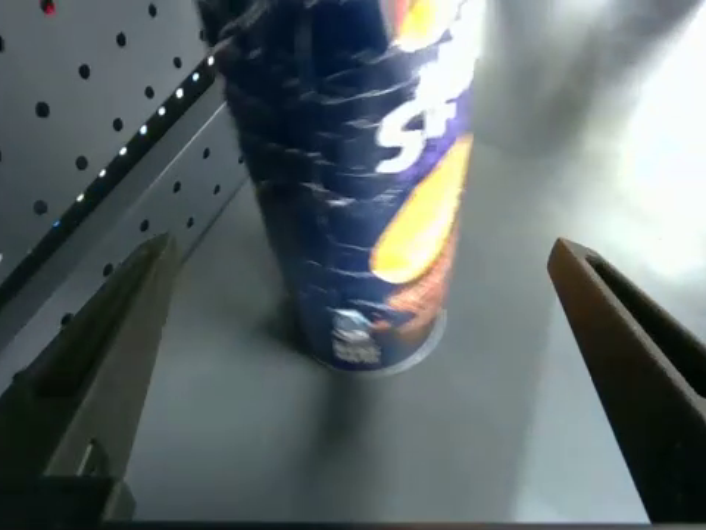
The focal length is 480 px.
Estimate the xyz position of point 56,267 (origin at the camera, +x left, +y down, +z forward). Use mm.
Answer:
(108, 1, 171)

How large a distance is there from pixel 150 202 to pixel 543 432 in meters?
0.185

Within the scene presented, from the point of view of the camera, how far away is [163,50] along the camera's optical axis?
199 millimetres

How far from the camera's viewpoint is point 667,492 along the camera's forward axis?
86mm

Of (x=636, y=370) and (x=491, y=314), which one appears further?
(x=491, y=314)

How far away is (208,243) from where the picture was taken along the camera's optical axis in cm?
24.8

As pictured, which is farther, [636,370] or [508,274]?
[508,274]

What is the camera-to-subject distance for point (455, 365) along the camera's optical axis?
0.678 feet

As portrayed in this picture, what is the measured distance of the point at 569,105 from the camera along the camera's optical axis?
316mm

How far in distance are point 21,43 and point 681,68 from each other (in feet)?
1.242

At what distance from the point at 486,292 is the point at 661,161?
140mm

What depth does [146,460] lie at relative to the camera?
18.7 centimetres

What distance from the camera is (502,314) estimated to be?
22.1 cm

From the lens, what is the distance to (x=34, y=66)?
0.147 m

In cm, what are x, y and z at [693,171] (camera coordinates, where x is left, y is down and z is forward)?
(-18.5, -5.1, 27.2)

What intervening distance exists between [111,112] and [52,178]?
0.117 feet
